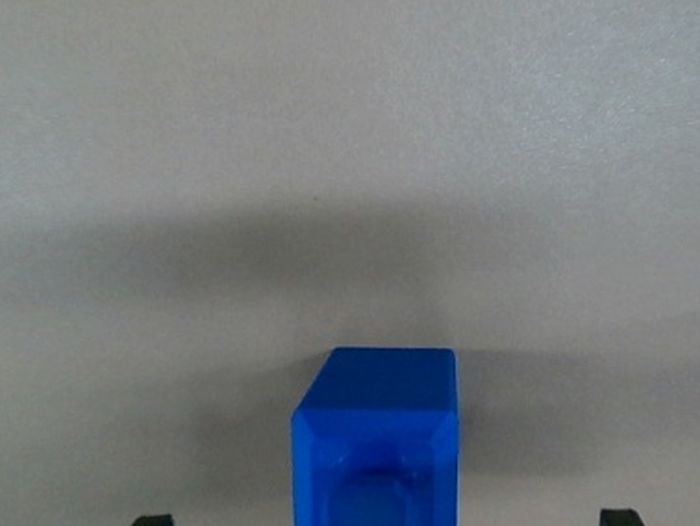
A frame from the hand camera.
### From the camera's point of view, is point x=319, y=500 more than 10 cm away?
Yep

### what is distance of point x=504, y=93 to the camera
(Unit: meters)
0.243 m or so.

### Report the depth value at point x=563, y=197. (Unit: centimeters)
I'd say 24.5 cm.

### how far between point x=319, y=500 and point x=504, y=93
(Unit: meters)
Estimated: 0.146 m.

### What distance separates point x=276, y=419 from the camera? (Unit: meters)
That's 0.270 m.

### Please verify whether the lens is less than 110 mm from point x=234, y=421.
Nope

